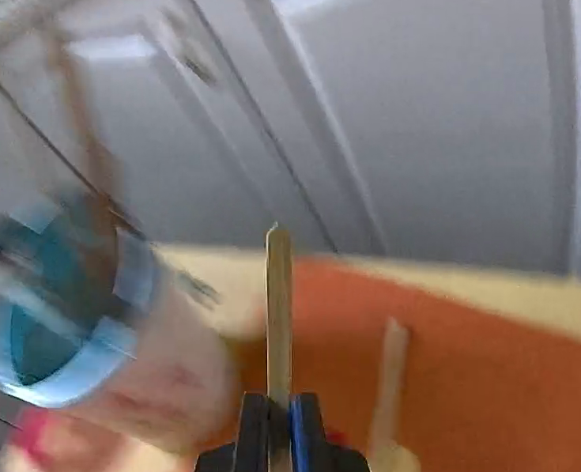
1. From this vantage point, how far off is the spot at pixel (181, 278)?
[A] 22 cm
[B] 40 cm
B
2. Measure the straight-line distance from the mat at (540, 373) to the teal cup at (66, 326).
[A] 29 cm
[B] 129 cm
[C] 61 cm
A
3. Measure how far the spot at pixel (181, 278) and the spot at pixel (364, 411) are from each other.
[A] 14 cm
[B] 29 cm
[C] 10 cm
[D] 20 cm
D
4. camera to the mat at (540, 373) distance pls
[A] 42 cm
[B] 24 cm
B
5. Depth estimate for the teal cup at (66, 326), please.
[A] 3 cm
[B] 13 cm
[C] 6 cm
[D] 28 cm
D
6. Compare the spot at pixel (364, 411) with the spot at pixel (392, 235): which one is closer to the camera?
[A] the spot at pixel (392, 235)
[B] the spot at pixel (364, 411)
B
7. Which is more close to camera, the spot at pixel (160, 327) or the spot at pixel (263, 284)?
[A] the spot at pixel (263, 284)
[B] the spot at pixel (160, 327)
B
